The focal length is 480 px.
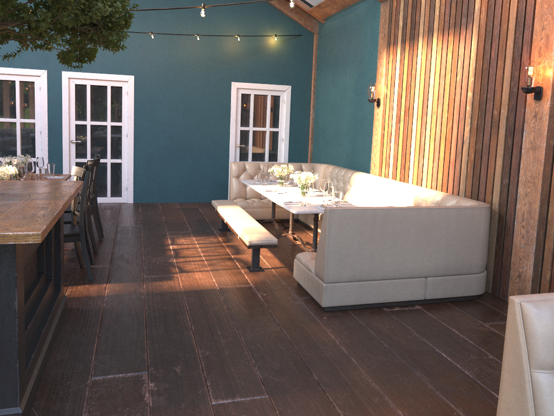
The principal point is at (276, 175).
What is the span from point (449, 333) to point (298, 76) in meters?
6.31

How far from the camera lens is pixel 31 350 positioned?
266 cm

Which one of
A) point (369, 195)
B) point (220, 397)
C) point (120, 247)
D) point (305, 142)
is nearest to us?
point (220, 397)

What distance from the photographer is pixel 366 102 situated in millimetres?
7067

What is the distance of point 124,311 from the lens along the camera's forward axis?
3.76 m

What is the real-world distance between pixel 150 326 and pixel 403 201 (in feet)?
10.6

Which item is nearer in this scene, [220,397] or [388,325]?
[220,397]

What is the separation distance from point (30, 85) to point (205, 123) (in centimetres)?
291

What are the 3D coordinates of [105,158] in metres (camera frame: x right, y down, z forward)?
(-2.97, -0.30, 8.29)

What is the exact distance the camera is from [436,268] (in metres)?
4.12

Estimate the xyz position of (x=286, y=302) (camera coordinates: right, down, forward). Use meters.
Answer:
(0.08, 1.08, 4.08)

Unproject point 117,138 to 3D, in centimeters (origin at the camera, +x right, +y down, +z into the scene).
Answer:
(-277, -65, 831)

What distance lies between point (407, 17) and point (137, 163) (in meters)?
5.07

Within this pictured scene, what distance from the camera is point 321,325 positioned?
3.66m

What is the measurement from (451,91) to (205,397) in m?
3.92

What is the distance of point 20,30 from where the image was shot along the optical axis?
3.21 meters

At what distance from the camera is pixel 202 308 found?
388cm

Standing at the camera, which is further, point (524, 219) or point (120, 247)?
point (120, 247)

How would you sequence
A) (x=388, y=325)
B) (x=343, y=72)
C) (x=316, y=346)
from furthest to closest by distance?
1. (x=343, y=72)
2. (x=388, y=325)
3. (x=316, y=346)

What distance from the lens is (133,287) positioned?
4.28 m

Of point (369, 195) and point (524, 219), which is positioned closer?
point (524, 219)

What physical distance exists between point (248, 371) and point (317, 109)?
6.57 meters

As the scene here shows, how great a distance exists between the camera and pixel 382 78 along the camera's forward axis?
6519 millimetres
